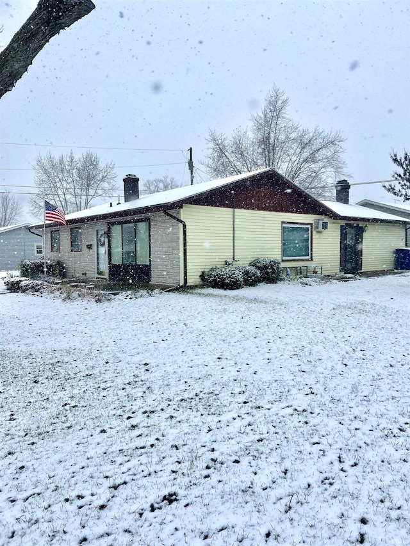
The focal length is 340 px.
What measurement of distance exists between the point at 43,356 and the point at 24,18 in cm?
455

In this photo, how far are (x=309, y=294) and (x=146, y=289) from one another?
16.2 ft

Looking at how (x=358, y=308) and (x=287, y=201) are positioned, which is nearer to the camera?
(x=358, y=308)

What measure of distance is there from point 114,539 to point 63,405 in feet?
5.96

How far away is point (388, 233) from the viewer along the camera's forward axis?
18.6 m

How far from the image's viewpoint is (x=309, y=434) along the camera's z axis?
273cm

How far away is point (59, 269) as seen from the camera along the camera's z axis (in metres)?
17.1

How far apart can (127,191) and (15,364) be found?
12.4m

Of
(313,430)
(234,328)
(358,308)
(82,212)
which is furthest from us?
(82,212)

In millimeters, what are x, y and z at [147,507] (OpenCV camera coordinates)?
(-334, 1368, 1992)

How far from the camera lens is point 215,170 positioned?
97.9 ft

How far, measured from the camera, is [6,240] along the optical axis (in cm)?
2675

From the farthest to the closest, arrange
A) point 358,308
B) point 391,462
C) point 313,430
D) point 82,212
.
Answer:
point 82,212 → point 358,308 → point 313,430 → point 391,462

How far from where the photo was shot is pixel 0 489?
2186mm

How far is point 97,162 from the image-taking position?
36.7 m

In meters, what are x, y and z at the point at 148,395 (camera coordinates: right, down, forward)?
(-0.57, 1.25, 3.47)

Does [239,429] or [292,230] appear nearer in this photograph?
[239,429]

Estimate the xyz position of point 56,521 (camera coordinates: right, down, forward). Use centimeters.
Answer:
(-83, 139, 190)

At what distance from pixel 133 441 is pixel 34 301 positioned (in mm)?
7982

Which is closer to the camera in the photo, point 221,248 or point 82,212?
point 221,248

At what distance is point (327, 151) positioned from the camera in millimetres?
28234

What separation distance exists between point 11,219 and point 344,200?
50094 millimetres

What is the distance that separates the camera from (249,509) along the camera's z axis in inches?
77.2
